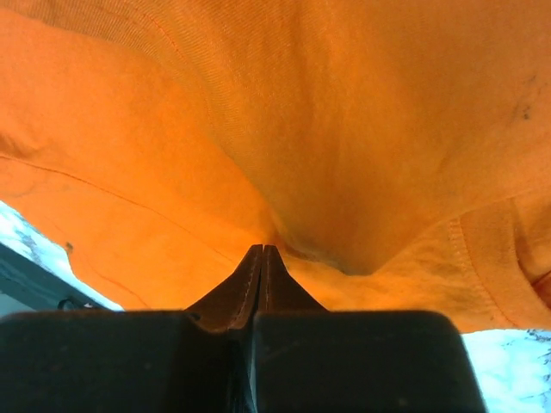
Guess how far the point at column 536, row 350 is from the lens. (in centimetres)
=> 17.5 centimetres
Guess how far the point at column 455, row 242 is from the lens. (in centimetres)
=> 12.7 centimetres
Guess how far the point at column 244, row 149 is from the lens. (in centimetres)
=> 9.7 centimetres
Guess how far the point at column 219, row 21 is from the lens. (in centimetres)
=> 7.7 centimetres
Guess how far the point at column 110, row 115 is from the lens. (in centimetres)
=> 13.0 centimetres
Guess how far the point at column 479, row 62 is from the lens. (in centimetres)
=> 8.2 centimetres
